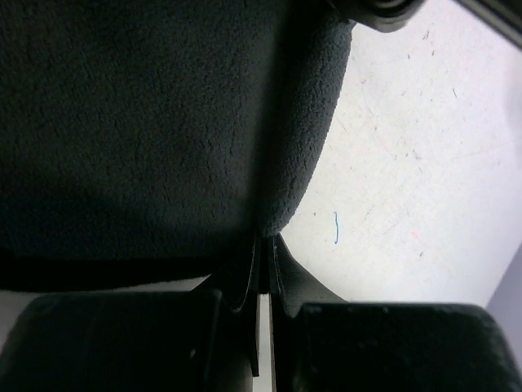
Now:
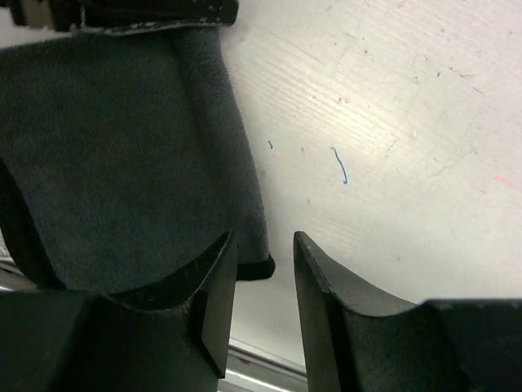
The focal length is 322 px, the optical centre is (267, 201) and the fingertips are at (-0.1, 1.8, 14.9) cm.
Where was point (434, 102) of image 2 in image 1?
[399, 176]
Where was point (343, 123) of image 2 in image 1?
[347, 189]
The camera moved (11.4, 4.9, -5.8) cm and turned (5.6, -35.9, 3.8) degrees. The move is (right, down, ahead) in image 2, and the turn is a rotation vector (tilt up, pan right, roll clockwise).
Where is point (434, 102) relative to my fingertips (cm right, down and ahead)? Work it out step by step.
Match in image 1: (399, 176)
Lens distortion: small
With the camera's turn undone = (399, 176) rotated by (-5.6, 35.9, -3.8) degrees = (780, 177)
Parallax in x = 780 − 434 = 346 px
Pixels from centre = 780 − 267 = 513 px
Depth = (focal length × move right − pixels from centre × move ahead) / parallax = (322 × 11.4 − 513 × (-5.8)) / 346 = (3670.8 − (-2975.4)) / 346 = 6646.2 / 346 = 19.2 cm
Right of the camera = (x − centre x) × depth / focal length = (434 − 267) × 19.2 / 322 = 10.0 cm
Down from the camera = (y − centre y) × depth / focal length = (102 − 201) × 19.2 / 322 = -5.9 cm
From the fingertips = (right, down, depth) − fingertips = (10.0, -5.9, 19.2) − (-0.1, 1.8, 14.9) = (10.1, -7.7, 4.3) cm
Would the fingertips close on that exact spot? no
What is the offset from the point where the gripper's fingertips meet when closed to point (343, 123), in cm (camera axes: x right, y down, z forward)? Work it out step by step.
Match in image 1: (347, 189)
Lens distortion: small
With the camera's turn undone = (347, 189) rotated by (-5.6, 35.9, -3.8) degrees = (648, 207)
Parallax in x = 648 − 343 = 305 px
Pixels from centre = 648 − 267 = 381 px
Depth = (focal length × move right − pixels from centre × move ahead) / parallax = (322 × 11.4 − 381 × (-5.8)) / 305 = (3670.8 − (-2209.8)) / 305 = 5880.6 / 305 = 19.3 cm
Right of the camera = (x − centre x) × depth / focal length = (343 − 267) × 19.3 / 322 = 4.6 cm
Down from the camera = (y − centre y) × depth / focal length = (123 − 201) × 19.3 / 322 = -4.7 cm
From the fingertips = (right, down, depth) − fingertips = (4.6, -4.7, 19.3) − (-0.1, 1.8, 14.9) = (4.7, -6.5, 4.4) cm
Would the fingertips close on that exact spot? no
